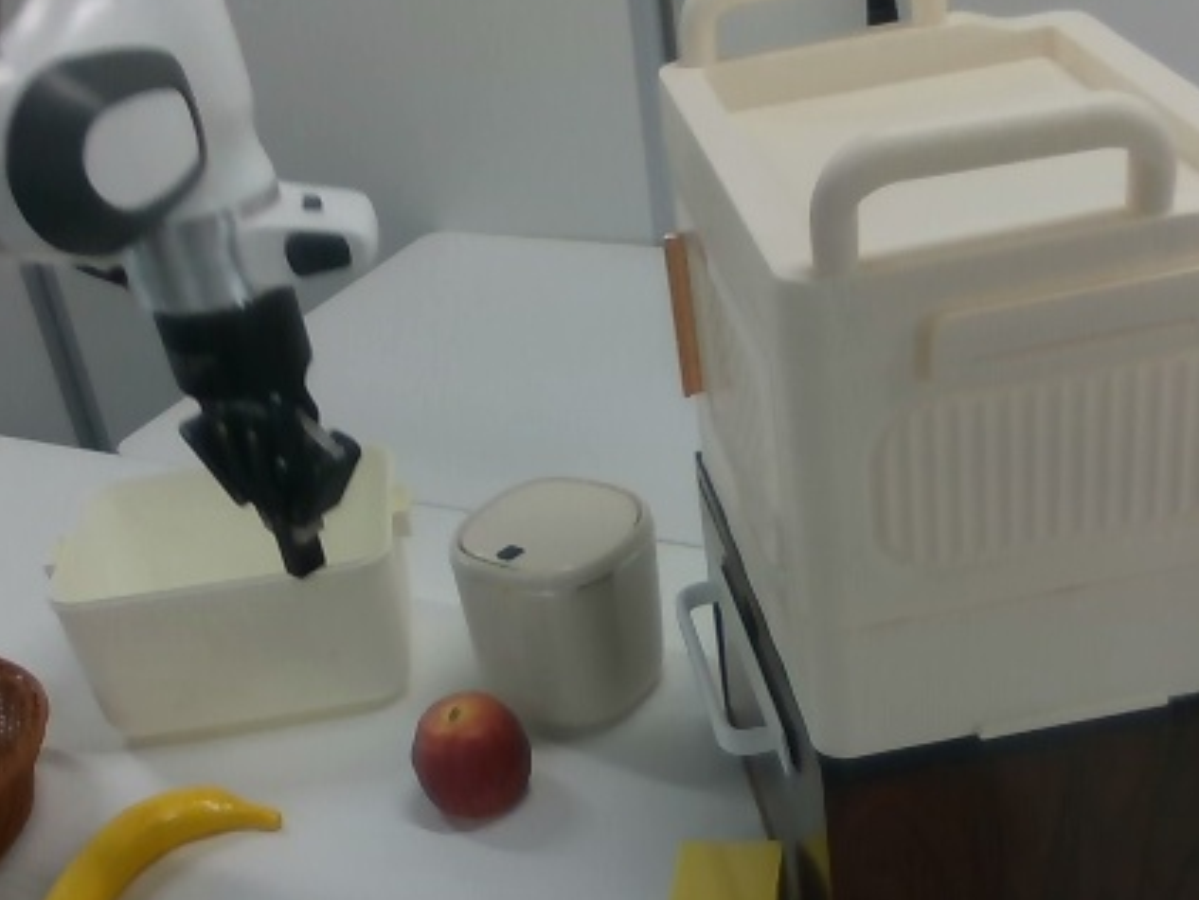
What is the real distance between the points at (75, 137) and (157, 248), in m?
0.11
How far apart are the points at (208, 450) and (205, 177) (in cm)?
18.8
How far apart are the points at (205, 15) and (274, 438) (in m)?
0.22
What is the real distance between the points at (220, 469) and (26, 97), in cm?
28.3
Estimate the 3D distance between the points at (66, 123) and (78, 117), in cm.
0.6
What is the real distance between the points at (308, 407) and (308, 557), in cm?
9.9
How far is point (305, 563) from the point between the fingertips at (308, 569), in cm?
1.6
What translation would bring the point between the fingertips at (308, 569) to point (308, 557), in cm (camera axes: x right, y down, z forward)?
0.4, -0.6, -2.0
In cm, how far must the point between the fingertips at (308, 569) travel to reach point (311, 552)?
2.3
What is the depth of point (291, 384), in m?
0.91
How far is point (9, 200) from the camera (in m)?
0.75
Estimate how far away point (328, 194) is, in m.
0.90
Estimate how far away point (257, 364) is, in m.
0.90
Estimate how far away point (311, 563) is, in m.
0.99
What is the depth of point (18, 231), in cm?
76.0
